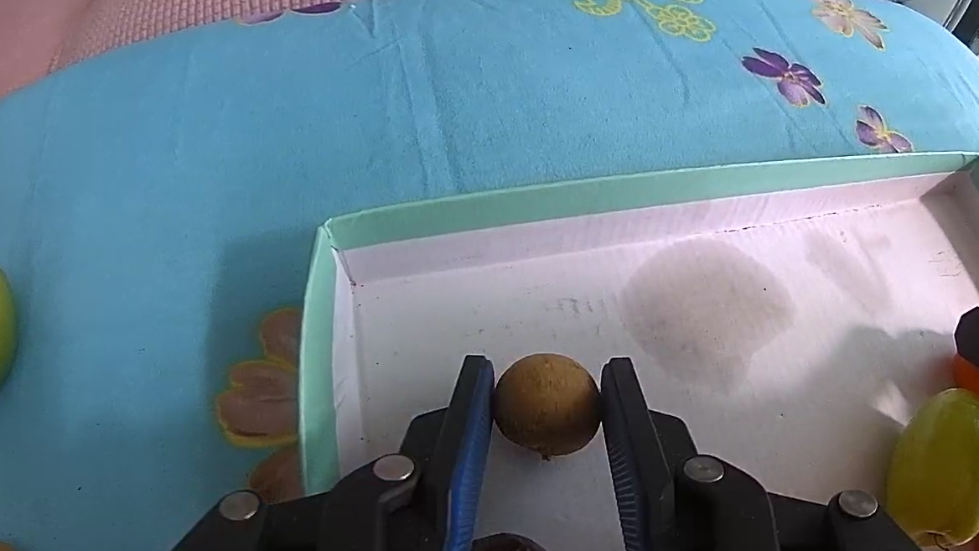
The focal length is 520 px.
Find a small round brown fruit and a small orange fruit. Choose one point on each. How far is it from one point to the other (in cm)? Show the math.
Small round brown fruit: at (548, 407), depth: about 10.2 cm
Small orange fruit: at (967, 376), depth: about 13.4 cm
Difference across the image: about 15.3 cm
Depth difference = 13.4 - 10.2 = 3.2 cm
Distance = sqrt(difference across the image^2 + depth difference^2) = sqrt(15.3^2 + 3.2^2) = 15.6 cm
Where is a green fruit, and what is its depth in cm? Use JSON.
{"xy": [944, 479], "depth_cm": 9.3}
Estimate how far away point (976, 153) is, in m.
0.179
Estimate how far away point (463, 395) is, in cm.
9.8
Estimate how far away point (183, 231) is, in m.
0.147
